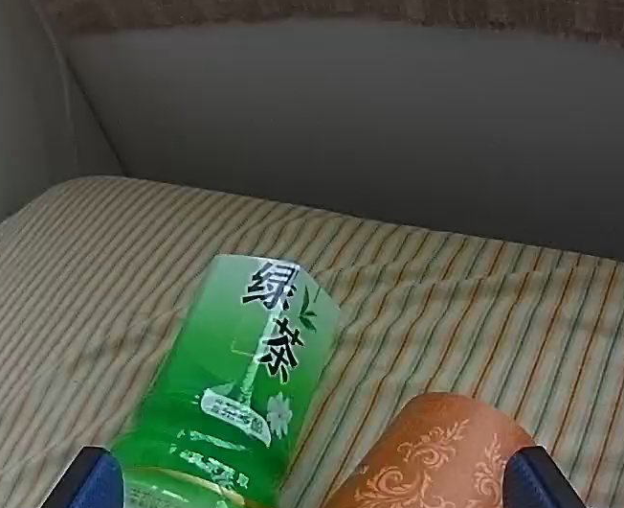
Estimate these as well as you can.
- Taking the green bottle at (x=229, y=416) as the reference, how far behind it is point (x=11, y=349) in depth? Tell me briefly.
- Compared with the green bottle at (x=229, y=416), point (x=11, y=349) is farther from the lens by 11.5 centimeters.
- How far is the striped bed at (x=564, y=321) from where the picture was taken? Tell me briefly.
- Looking through the camera, the striped bed at (x=564, y=321) is about 23.4 centimeters away.
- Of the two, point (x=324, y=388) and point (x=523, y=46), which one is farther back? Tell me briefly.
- When point (x=324, y=388) and point (x=523, y=46) are compared by camera distance, the farther is point (x=523, y=46).
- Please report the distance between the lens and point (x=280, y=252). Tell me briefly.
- The distance between the lens and point (x=280, y=252) is 29.8 centimeters.
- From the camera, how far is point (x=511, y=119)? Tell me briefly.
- Seen from the camera, point (x=511, y=119) lies at a depth of 33.1 centimeters.
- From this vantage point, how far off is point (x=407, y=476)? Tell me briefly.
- The camera sees point (x=407, y=476) at a depth of 15.1 centimeters.
